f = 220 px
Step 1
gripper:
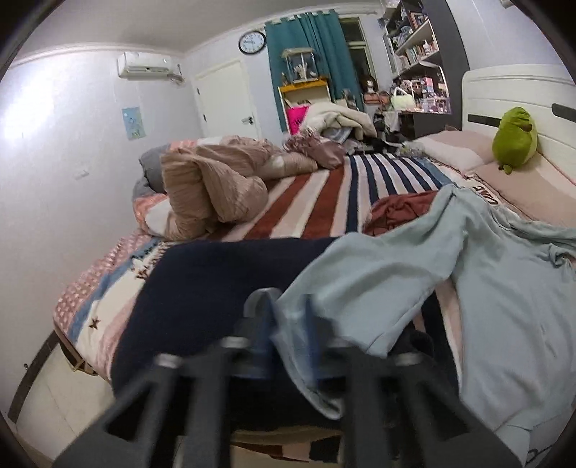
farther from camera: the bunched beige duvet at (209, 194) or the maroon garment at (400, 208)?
the bunched beige duvet

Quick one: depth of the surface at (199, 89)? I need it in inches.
104.8 inches

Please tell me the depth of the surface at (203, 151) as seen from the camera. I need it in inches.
23.2 inches

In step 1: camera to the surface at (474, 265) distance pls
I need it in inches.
11.1 inches

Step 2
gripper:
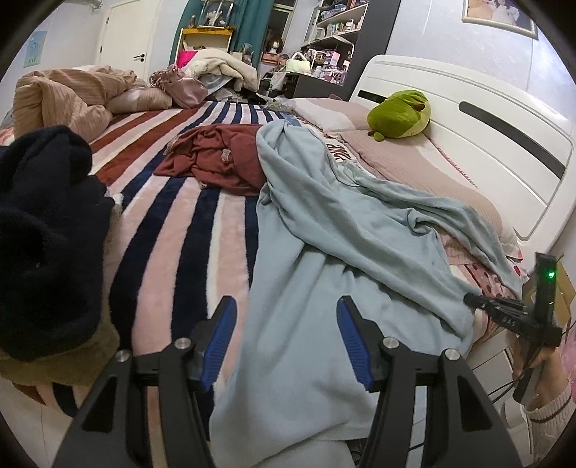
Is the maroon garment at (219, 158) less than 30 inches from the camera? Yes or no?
yes

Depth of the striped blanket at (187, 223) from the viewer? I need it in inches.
10.3 inches

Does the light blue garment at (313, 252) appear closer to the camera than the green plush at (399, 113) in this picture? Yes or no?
yes

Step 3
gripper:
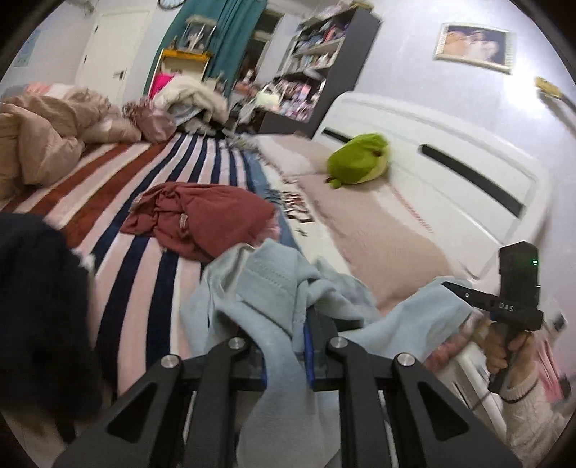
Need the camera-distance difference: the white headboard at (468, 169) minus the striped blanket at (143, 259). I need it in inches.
10.7 inches

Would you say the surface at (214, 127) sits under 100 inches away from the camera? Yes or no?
yes

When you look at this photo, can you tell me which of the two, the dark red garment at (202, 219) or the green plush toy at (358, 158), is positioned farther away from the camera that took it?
the green plush toy

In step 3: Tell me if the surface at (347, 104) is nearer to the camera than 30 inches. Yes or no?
no

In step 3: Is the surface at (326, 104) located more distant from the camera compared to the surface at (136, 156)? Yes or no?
yes

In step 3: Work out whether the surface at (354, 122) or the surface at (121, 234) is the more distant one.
the surface at (354, 122)

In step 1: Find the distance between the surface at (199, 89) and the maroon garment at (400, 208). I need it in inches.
142.8 inches

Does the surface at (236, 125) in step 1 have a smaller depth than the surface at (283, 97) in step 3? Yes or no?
no

